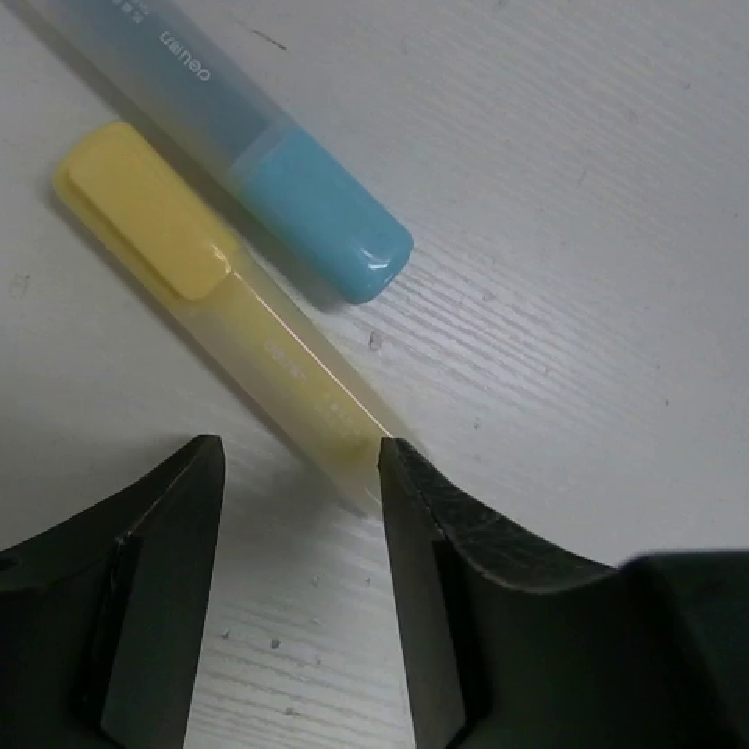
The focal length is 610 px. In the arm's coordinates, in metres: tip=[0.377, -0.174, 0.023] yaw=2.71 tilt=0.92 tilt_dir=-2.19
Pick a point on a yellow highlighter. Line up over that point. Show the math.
Yellow highlighter: at (116, 183)
Spot straight below the gripper: (295, 448)
Gap right in the image: about -0.042 m
Gap up in the image: about 0.061 m
Image right, in the arm's axes = (cos(yaw), sin(yaw)) = (cos(2.71), sin(2.71)) = (-0.908, 0.418)
Image up, in the arm's axes = (-sin(yaw), cos(yaw)) = (-0.418, -0.908)
Move = gap right * image right + gap up * image up = -0.042 * (-0.908, 0.418) + 0.061 * (-0.418, -0.908) = (0.013, -0.073) m
Goal = tip + move = (0.377, -0.174) + (0.013, -0.073) = (0.390, -0.247) m
Length of the move = sqrt(0.013^2 + (-0.073)^2) = 0.074 m
Lined up before the move (within 0.02 m)? 0.074 >= 0.02, so no
